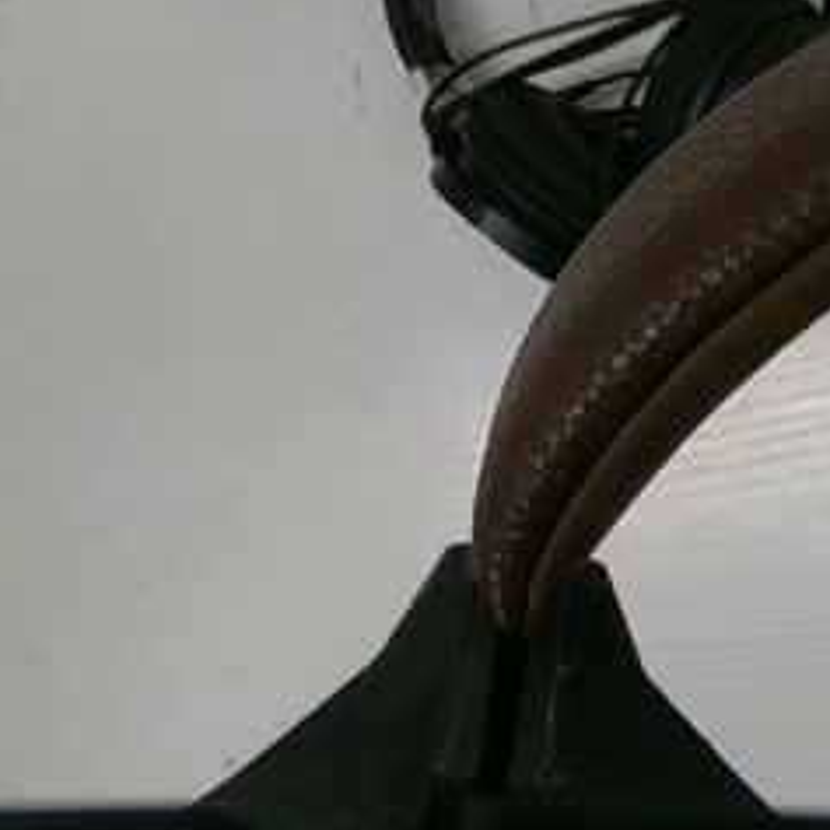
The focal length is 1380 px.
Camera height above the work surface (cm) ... 39.0
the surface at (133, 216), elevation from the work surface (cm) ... 0.0
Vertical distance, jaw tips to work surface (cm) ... 25.3
